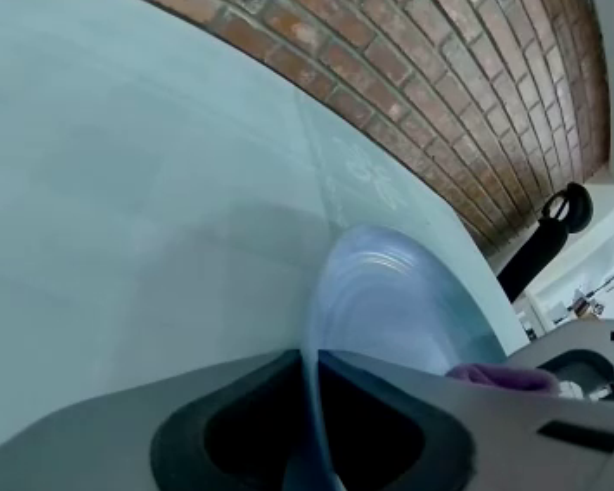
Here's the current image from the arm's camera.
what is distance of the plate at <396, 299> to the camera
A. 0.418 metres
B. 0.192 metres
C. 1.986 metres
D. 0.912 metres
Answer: B. 0.192 metres
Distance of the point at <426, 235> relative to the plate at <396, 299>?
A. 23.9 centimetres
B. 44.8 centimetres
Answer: A. 23.9 centimetres
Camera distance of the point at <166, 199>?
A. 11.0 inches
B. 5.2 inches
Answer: B. 5.2 inches
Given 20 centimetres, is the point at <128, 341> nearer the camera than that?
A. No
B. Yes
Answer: B. Yes
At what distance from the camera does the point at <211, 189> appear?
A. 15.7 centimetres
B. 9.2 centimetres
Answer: A. 15.7 centimetres
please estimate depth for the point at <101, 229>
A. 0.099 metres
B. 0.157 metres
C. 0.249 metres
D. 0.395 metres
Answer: A. 0.099 metres
